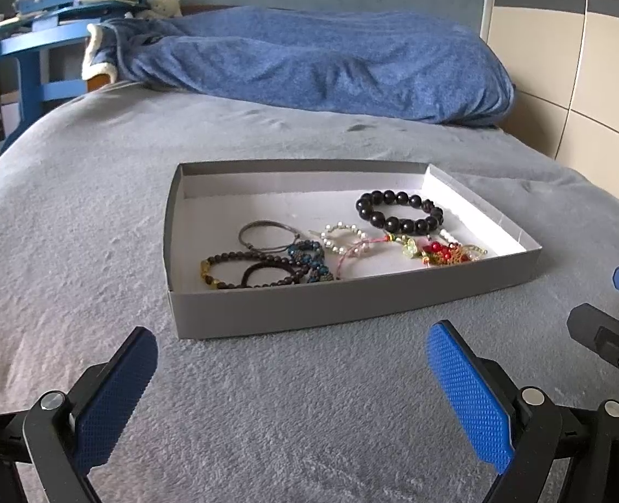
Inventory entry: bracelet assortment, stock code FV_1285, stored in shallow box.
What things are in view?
Bracelets, a shallow box, grey and blue fabric, wall tiles, gripper fingers
Please report the distance between the lens and point <91, 264>. Answer in inches. Just the number.
8.4
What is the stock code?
The stock code is FV_1285.
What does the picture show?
A shallow grey box with a white inside holds several bracelets on a grey, blanket-like surface, with two blue-padded gripper fingers in front.
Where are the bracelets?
The bracelets are in the shallow box.
Is point <454, 433> more in the foreground than the grey tray at <348, 296>?
Yes
